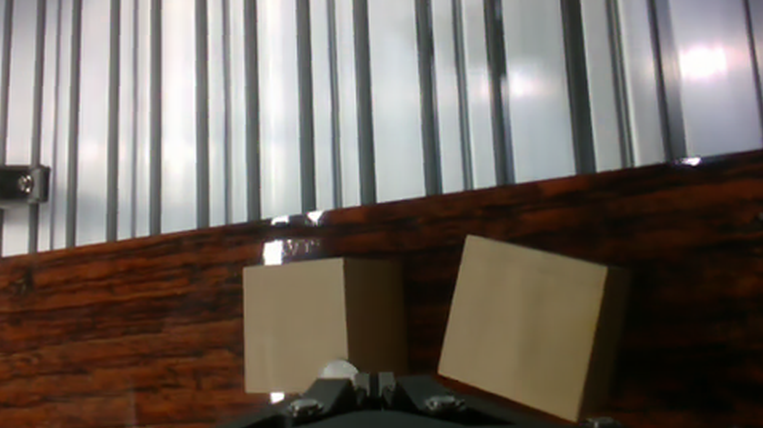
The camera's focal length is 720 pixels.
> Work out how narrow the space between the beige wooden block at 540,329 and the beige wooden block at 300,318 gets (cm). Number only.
4.3
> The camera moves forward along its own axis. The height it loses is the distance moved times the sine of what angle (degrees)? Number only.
61
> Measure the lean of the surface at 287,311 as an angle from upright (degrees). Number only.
89
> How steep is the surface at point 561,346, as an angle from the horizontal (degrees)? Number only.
2
